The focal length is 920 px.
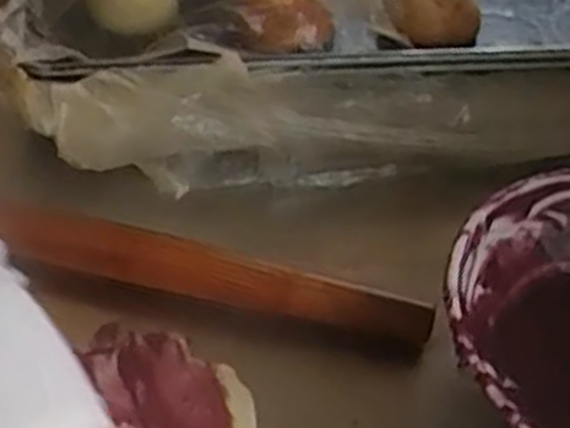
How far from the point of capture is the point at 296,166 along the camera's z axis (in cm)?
62.7

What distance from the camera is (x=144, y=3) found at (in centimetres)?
73.0

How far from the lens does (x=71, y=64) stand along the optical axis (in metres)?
0.621

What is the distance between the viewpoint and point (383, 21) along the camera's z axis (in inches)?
26.30

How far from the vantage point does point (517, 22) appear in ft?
2.398

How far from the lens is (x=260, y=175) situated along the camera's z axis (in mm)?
630

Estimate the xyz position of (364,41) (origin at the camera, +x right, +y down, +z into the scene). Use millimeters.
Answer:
(58, -129, 685)

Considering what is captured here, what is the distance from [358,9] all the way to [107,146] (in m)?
0.213

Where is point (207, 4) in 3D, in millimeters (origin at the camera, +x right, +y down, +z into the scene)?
(-61, -164, 713)

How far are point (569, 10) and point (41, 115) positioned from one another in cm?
43.8

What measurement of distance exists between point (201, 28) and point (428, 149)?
0.212m

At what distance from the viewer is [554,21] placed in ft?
2.429

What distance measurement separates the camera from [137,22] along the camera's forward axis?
2.427ft

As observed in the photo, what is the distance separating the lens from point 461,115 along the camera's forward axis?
635 millimetres

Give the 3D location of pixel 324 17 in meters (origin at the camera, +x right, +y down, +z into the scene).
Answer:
(0.029, -0.147, 0.687)
